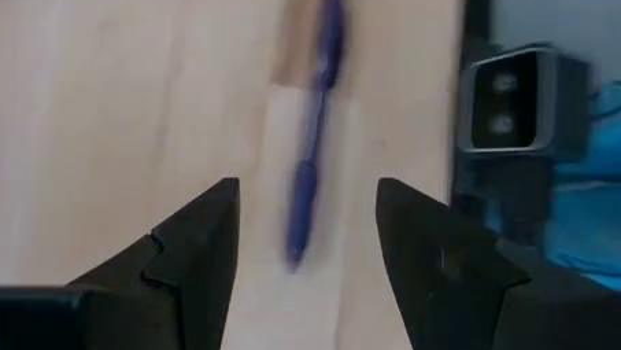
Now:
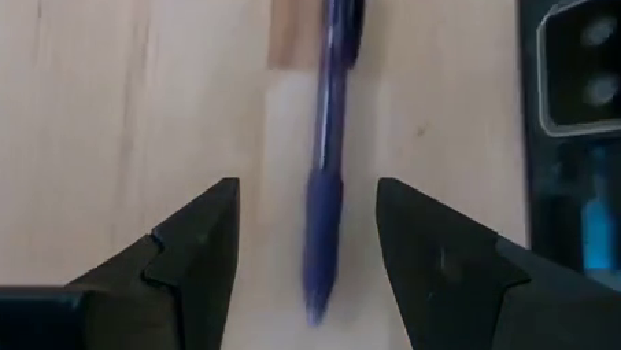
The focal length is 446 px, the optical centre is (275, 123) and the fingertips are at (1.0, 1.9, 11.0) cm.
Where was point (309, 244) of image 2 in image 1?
[292, 217]
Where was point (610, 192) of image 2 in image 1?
[504, 196]
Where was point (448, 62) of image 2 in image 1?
[403, 90]
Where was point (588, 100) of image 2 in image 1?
[492, 129]
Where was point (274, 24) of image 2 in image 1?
[278, 51]
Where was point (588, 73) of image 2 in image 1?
[496, 110]
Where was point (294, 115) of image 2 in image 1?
[288, 123]
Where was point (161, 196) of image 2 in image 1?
[187, 177]
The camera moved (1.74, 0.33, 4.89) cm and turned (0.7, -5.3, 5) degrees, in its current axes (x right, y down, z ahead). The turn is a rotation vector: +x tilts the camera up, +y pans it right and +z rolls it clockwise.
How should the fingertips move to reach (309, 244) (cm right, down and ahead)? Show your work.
Same point in image 1: (292, 217)
Lens distortion: small
With the camera's turn undone = (292, 217) rotated by (-0.7, 5.3, -5) degrees = (342, 220)
Parallax in x = 342 − 309 = 33 px
Pixels from centre = 342 − 275 = 67 px
Depth = (focal length × move right − pixels from centre × move ahead) ÷ parallax = (446 × 1.74 − 67 × 4.89) ÷ 33 = (776.04 − 327.63) ÷ 33 = 448.41 ÷ 33 = 13.6 cm
Right of the camera = (x − centre x) × depth ÷ focal length = (309 − 275) × 13.6 ÷ 446 = 1.0 cm
Down from the camera = (y − centre y) × depth ÷ focal length = (244 − 123) × 13.6 ÷ 446 = 3.7 cm
Offset = (right, down, depth) − fingertips = (1.0, 3.7, 13.6) − (1.0, 1.9, 11.0) = (0.0, 1.8, 2.6) cm
Is that point where the fingertips would close? no
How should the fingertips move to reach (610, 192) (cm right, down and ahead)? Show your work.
Same point in image 1: (504, 196)
Lens distortion: small
With the camera's turn undone = (504, 196) rotated by (-0.7, 5.3, -5) degrees = (566, 183)
Parallax in x = 566 − 610 = -44 px
Pixels from centre = 566 − 275 = 291 px
Depth = (focal length × move right − pixels from centre × move ahead) ÷ parallax = (446 × 1.74 − 291 × 4.89) ÷ (-44) = (776.04 − 1422.99) ÷ (-44) = -646.95 ÷ (-44) = 14.7 cm
Right of the camera = (x − centre x) × depth ÷ focal length = (610 − 275) × 14.7 ÷ 446 = 11.0 cm
Down from the camera = (y − centre y) × depth ÷ focal length = (192 − 123) × 14.7 ÷ 446 = 2.3 cm
Offset = (right, down, depth) − fingertips = (11.0, 2.3, 14.7) − (1.0, 1.9, 11.0) = (10.0, 0.4, 3.7) cm
Is that point where the fingertips would close? no
